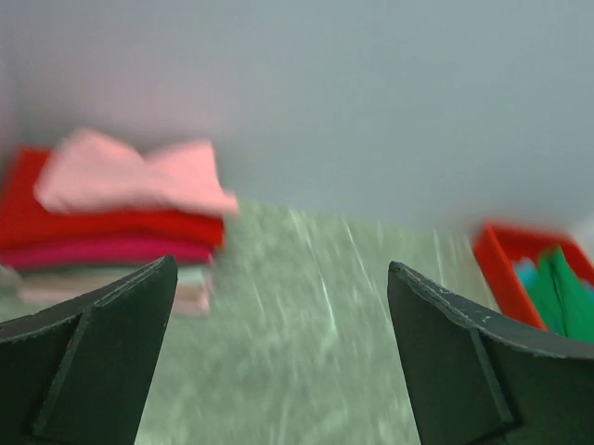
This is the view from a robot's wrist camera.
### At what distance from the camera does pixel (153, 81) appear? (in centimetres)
53.6 cm

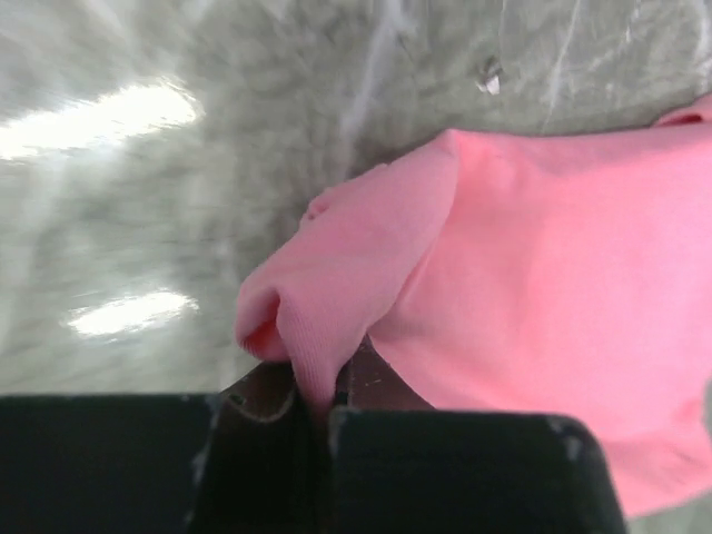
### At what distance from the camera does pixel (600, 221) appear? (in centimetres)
17.2 cm

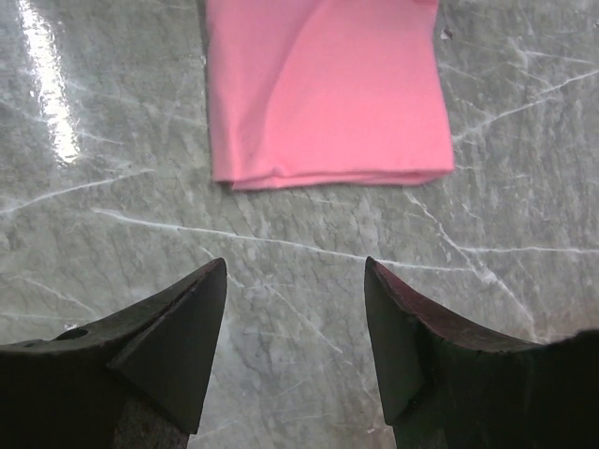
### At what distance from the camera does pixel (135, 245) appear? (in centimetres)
26.1 cm

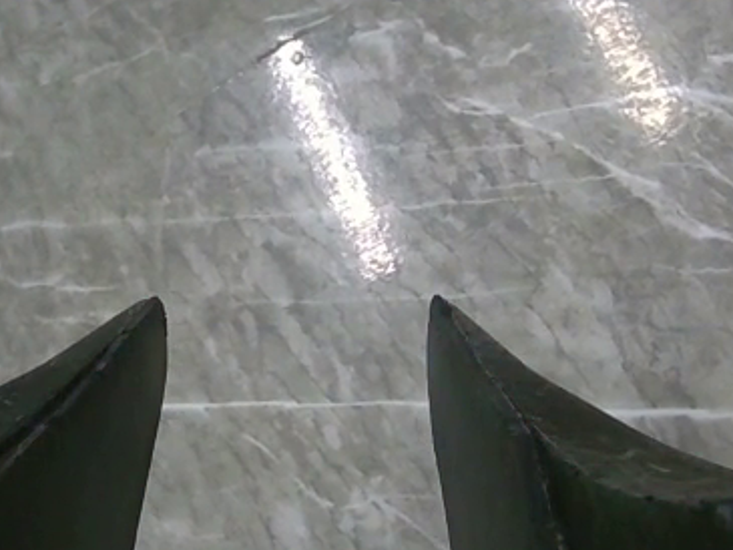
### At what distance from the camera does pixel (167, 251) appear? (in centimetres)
33.8 cm

